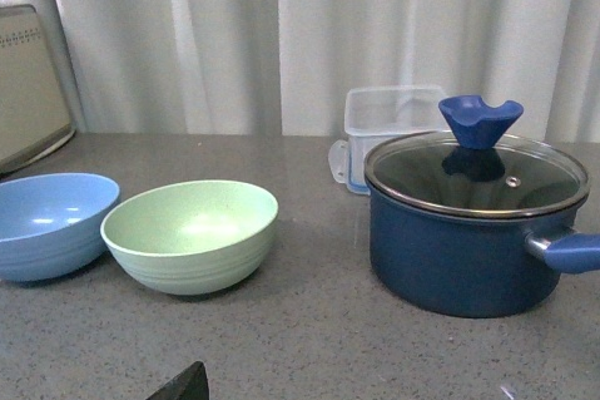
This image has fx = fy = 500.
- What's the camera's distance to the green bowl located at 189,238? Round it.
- approximately 44 centimetres
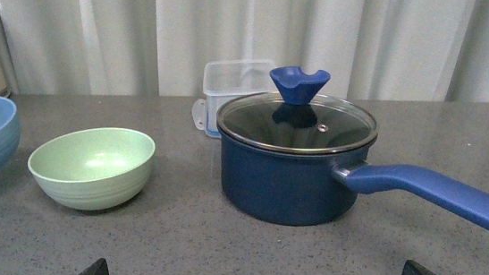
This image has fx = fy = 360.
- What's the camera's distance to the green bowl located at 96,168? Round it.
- approximately 44 centimetres
